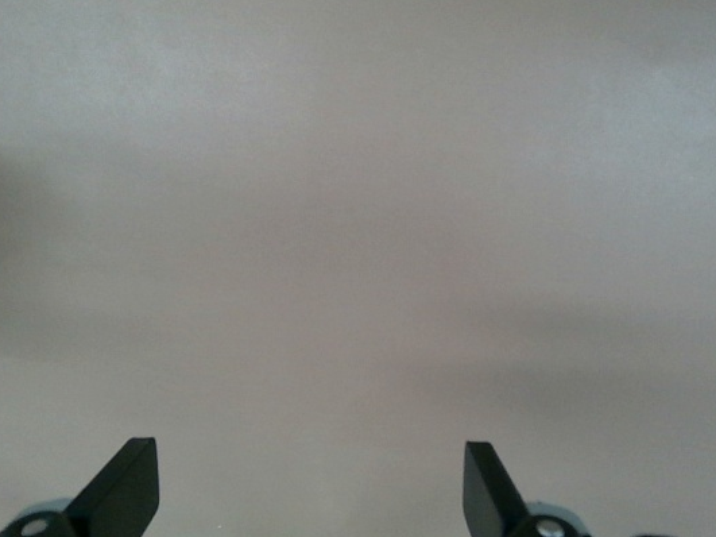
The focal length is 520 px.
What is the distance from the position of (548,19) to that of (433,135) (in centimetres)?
16.7

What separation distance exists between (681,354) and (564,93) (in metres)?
0.332

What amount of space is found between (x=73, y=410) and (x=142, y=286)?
18.5 centimetres

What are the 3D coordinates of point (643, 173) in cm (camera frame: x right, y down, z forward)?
(31.3, -10.4, 57.2)

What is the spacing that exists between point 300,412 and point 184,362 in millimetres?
151

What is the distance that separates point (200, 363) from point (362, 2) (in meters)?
0.444

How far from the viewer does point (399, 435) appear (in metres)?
0.634

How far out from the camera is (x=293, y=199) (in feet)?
1.906

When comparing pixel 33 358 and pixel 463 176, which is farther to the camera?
pixel 33 358

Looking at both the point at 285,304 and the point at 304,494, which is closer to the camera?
the point at 285,304

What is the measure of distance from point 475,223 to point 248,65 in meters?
0.300

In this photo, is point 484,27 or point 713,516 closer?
point 484,27

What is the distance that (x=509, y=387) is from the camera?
24.43 inches

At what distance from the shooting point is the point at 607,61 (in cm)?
55.0

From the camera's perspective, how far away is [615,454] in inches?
24.99

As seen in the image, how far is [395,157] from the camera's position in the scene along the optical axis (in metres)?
0.571

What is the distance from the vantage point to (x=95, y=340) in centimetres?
61.6

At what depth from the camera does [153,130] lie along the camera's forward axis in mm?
568

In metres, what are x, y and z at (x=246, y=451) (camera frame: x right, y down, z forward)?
(-0.138, 0.225, 0.641)

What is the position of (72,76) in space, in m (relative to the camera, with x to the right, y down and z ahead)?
(-0.312, -0.209, 0.558)

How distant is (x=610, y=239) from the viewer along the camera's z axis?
58.6 cm
